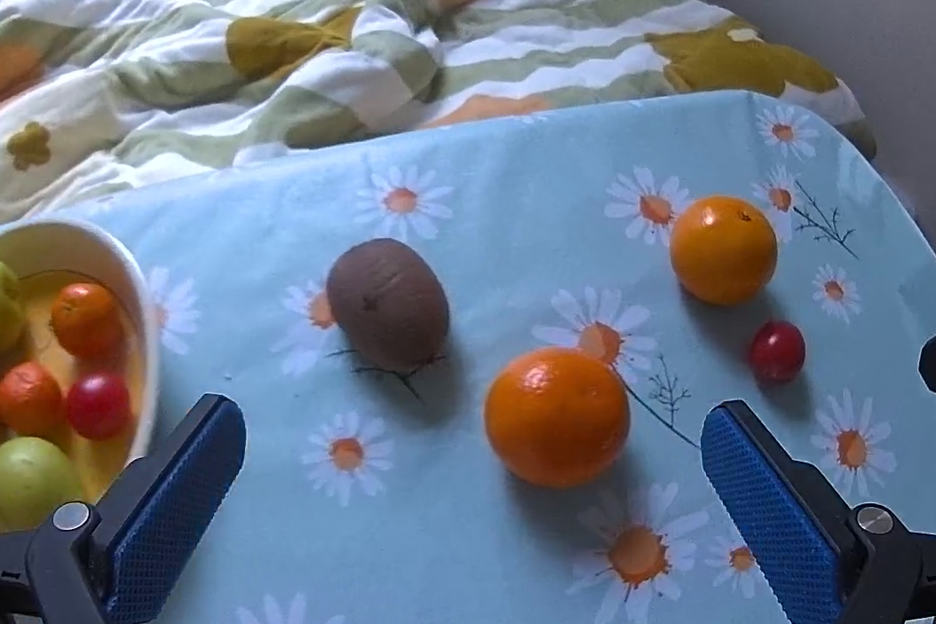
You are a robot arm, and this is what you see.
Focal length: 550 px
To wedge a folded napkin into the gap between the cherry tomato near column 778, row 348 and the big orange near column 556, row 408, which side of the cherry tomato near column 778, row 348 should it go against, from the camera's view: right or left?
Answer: left
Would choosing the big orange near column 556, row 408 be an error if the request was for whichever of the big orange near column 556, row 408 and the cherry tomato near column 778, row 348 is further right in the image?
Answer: yes
